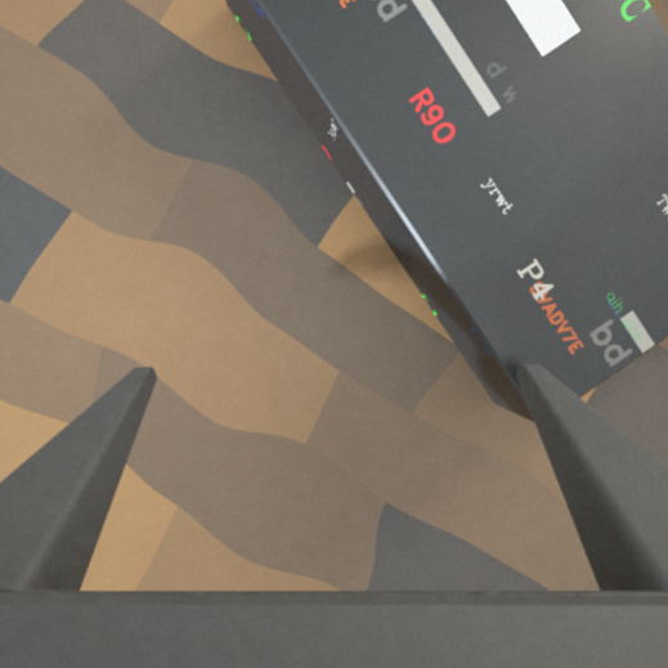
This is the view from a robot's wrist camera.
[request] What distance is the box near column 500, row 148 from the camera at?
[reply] The box near column 500, row 148 appears at a camera distance of 0.109 m.
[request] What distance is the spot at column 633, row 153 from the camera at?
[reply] The spot at column 633, row 153 appears at a camera distance of 0.110 m.
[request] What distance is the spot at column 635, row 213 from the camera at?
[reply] The spot at column 635, row 213 appears at a camera distance of 0.111 m.
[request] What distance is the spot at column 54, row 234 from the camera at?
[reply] The spot at column 54, row 234 appears at a camera distance of 0.134 m.
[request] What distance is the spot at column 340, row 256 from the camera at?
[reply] The spot at column 340, row 256 appears at a camera distance of 0.138 m.
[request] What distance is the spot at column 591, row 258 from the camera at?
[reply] The spot at column 591, row 258 appears at a camera distance of 0.111 m.
